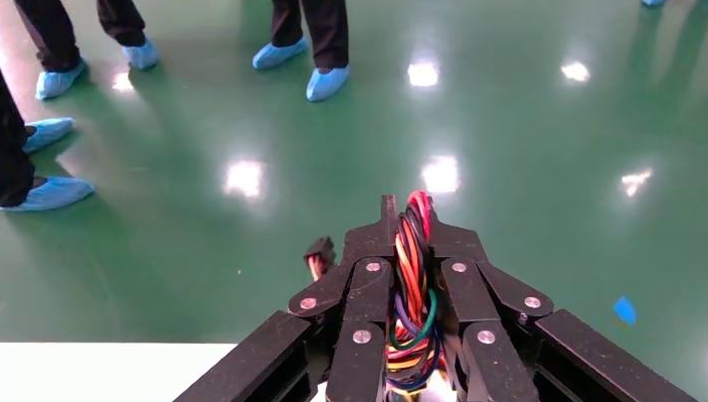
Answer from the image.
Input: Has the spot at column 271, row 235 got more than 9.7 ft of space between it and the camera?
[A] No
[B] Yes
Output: [A]
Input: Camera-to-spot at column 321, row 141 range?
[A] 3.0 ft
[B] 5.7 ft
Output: [B]
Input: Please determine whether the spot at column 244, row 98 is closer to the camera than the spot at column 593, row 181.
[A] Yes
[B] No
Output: [B]
